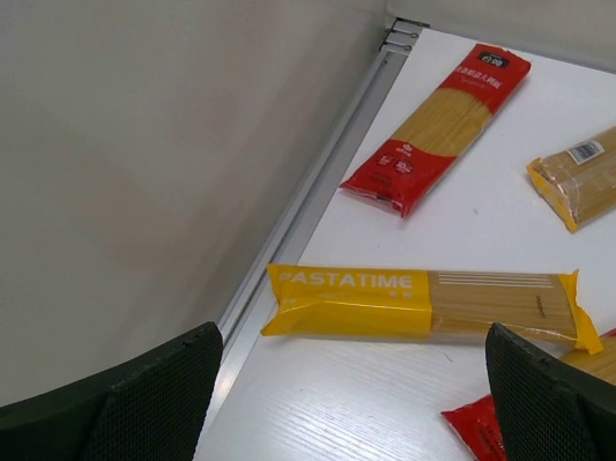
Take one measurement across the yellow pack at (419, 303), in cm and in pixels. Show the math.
Actual span ≈ 29.2 cm
Opposite edges: (275, 295), (585, 313)
Apparent span = √((585 − 275)² + (313 − 295)²) = 311 px
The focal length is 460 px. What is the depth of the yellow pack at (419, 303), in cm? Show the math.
Distance from the camera = focal length × actual span / apparent span = 460 × 29.2 / 311 = 43.2 cm
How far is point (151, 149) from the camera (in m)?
0.364
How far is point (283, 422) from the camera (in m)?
0.413
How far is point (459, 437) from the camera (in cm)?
40.3
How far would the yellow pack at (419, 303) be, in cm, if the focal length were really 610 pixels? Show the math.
Distance from the camera = focal length × actual span / apparent span = 610 × 29.2 / 311 = 57.3 cm
